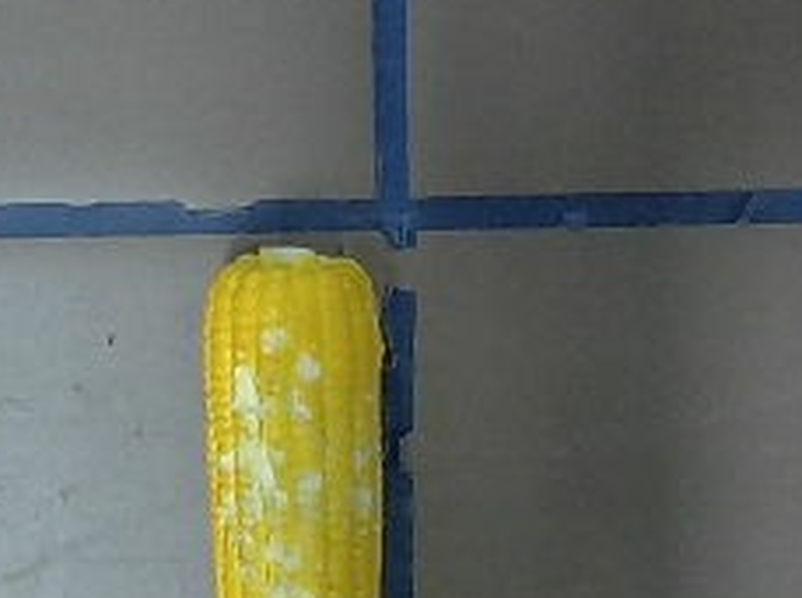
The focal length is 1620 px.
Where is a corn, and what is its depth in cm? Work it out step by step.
Position in the image: (288, 340)
Edge pixels: (215, 554), (379, 554)
Size in the image = 379 - 215 = 164 px
Actual size ≈ 4.6 cm
Distance = focal length × actual size / size in the image = 1620 × 4.6 / 164 = 45.4 cm
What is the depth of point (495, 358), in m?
0.483
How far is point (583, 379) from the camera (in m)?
0.484
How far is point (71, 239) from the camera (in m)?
0.477
